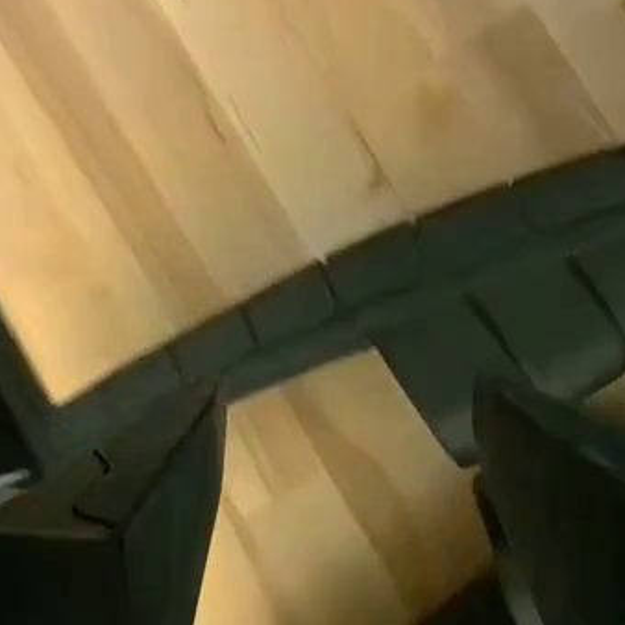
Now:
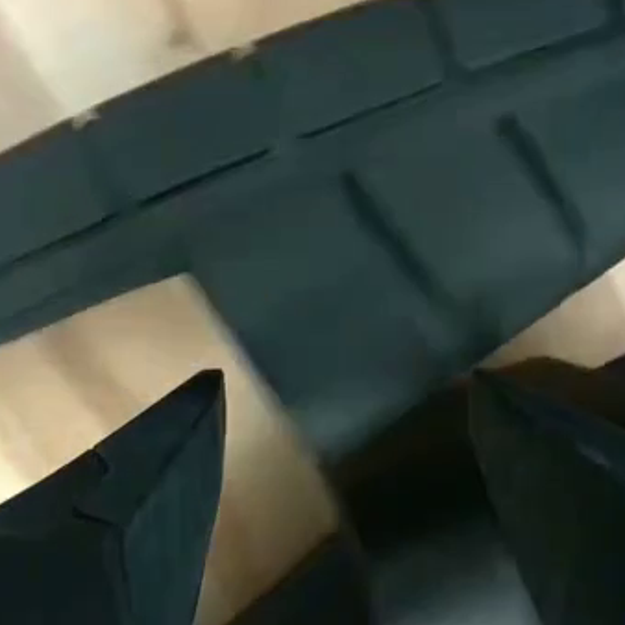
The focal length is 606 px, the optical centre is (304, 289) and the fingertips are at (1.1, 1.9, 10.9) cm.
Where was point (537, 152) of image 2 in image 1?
[590, 279]
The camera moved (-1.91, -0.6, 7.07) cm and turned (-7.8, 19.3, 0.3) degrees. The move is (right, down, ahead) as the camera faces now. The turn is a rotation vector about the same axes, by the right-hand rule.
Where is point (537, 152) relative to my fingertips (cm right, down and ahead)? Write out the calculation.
Same point in image 1: (590, 279)
Lens distortion: small
Without the rotation = (590, 279) rotated by (7.8, -19.3, -0.3) degrees = (369, 199)
Shift in x = 369 − 537 = -168 px
Pixels from centre = 369 − 304 = 65 px
Depth = (focal length × move right − pixels from centre × move ahead) / shift = (606 × (-1.91) − 65 × 7.07) / (-168) = (-1157.46 − 459.55) / (-168) = -1617.01 / (-168) = 9.6 cm
Right of the camera = (x − centre x) × depth / focal length = (537 − 304) × 9.6 / 606 = 3.7 cm
Down from the camera = (y − centre y) × depth / focal length = (152 − 289) × 9.6 / 606 = -2.2 cm
Offset = (right, down, depth) − fingertips = (3.7, -2.2, 9.6) − (1.1, 1.9, 10.9) = (2.6, -4.1, -1.3) cm
Between the fingers? no
